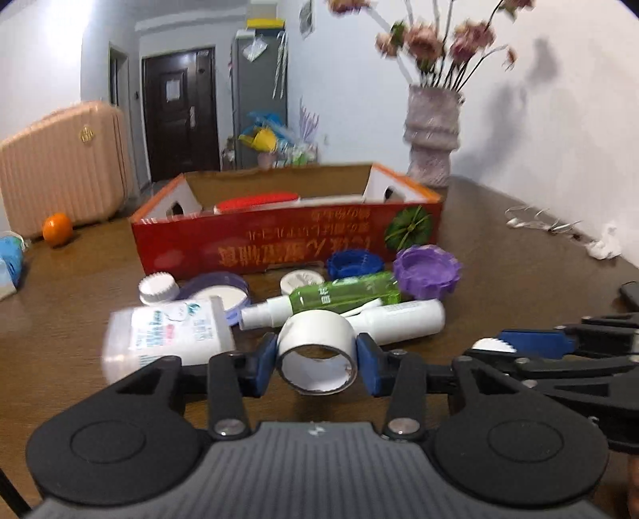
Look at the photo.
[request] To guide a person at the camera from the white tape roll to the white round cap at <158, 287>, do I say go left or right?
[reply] left
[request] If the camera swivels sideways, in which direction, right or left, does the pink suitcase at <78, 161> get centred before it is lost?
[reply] left
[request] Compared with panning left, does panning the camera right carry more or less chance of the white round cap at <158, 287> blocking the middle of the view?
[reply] less
